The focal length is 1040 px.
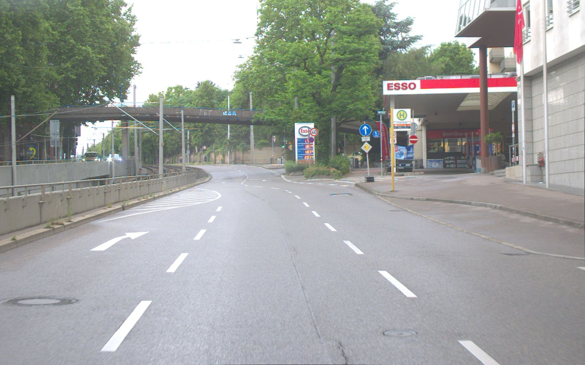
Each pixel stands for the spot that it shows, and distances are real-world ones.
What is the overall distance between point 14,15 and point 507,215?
5656 cm

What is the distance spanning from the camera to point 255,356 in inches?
329

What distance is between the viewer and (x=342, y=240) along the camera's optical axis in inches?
827

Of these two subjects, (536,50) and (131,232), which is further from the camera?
(536,50)

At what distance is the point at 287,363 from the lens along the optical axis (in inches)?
316

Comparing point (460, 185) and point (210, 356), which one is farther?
point (460, 185)

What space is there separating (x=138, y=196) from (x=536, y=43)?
17.2 meters

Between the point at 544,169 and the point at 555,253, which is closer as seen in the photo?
the point at 555,253

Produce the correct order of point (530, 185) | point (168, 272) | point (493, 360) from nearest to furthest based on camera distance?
1. point (493, 360)
2. point (168, 272)
3. point (530, 185)

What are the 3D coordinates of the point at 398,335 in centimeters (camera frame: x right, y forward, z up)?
(99, 960, -143)

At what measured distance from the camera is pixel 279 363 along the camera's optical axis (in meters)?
8.10

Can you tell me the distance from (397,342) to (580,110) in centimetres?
3095

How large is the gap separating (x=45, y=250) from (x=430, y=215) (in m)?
15.1

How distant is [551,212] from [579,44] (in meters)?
11.0

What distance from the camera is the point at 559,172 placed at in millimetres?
37272

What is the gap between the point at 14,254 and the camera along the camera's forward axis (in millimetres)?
17021

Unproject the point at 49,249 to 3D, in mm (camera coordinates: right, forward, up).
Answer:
(-4199, 18210, -1223)

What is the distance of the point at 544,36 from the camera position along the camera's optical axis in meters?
41.3

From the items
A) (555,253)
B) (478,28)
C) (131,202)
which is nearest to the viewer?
(555,253)

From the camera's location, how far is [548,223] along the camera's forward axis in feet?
83.8

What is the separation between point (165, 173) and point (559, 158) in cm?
2006

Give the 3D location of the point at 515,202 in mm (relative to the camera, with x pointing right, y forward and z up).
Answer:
(6922, 32168, -734)

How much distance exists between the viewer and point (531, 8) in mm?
40546
